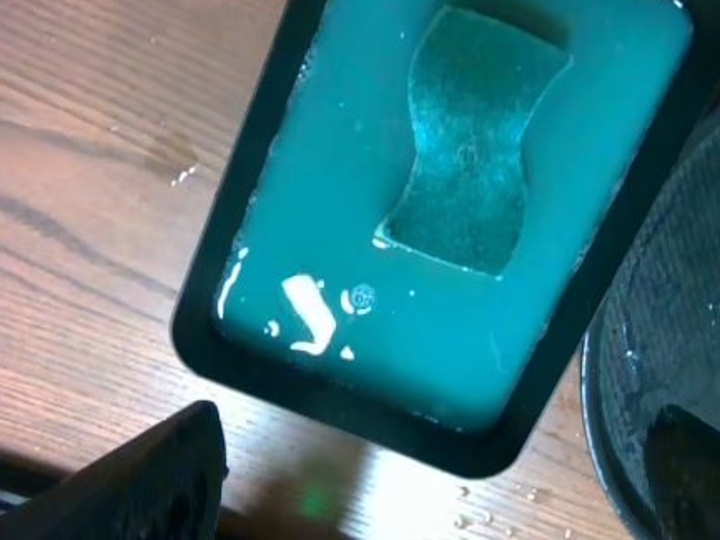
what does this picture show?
a dark rectangular tray of teal liquid with a wavy-sided sponge in it, sitting on a wooden surface.

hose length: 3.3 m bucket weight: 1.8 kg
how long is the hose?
the hose is 3.3 m long.

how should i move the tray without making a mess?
keep it level and go slowly

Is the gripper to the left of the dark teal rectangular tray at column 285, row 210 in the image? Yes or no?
no

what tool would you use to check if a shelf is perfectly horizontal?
a spirit level

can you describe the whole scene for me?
a dark tray holding cloudy teal liquid and a sponge sits on a wood-grain surface with some water drops around it. part of a dark, round, wet-looking object shows at the right edge. dark gripper fingers poke in at the lower corners.

